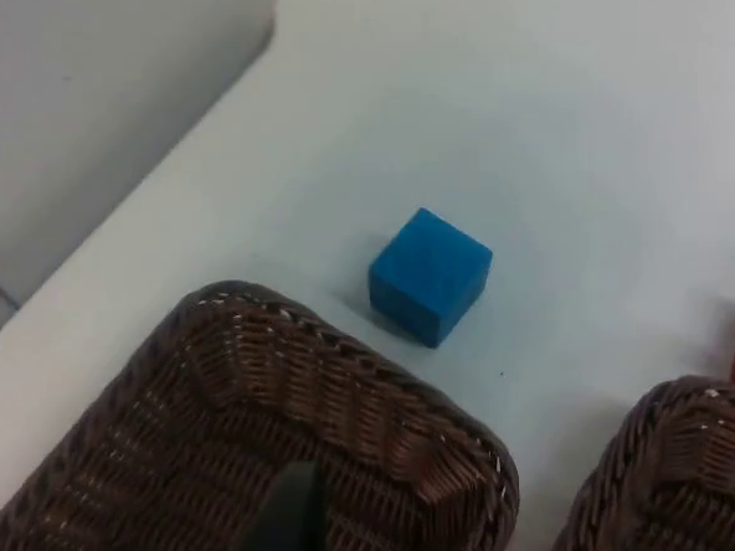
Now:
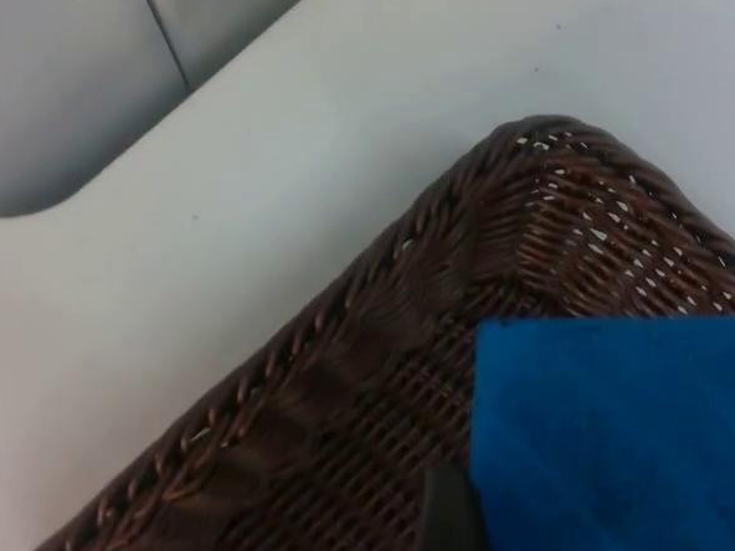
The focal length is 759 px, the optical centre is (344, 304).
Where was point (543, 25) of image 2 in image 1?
[258, 222]
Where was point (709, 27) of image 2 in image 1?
[375, 201]
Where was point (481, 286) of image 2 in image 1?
[222, 410]
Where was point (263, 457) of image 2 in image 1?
out of view
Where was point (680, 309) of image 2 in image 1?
[343, 394]
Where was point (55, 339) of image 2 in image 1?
out of view
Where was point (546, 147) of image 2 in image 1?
[221, 301]
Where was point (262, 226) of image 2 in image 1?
[64, 402]
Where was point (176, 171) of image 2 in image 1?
out of view
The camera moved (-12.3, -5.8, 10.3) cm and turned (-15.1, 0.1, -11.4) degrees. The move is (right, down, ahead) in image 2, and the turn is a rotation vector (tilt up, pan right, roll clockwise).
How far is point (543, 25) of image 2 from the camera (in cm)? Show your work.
Match in image 1: (258, 222)
Lens distortion: small
With the camera's turn undone = (258, 222) rotated by (15.1, -0.1, 11.4) degrees = (291, -7)
Disparity in x = 291 - 543 = -252 px
Pixels from centre = 291 - 344 = -53 px
Depth = (focal length * move right - pixels from centre * move ahead) / disparity = (759 * (-12.3) - (-53) * 10.3) / (-252) = (-9335.7 - (-545.9)) / (-252) = -8789.8 / (-252) = 34.9 cm
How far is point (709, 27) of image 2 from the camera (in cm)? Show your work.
Match in image 1: (375, 201)
Lens distortion: small
With the camera's turn undone = (375, 201) rotated by (15.1, -0.1, 11.4) degrees = (418, -5)
Disparity in x = 418 - 709 = -291 px
Pixels from centre = 418 - 344 = 74 px
Depth = (focal length * move right - pixels from centre * move ahead) / disparity = (759 * (-12.3) - 74 * 10.3) / (-291) = (-9335.7 - 762.2) / (-291) = -10097.9 / (-291) = 34.7 cm
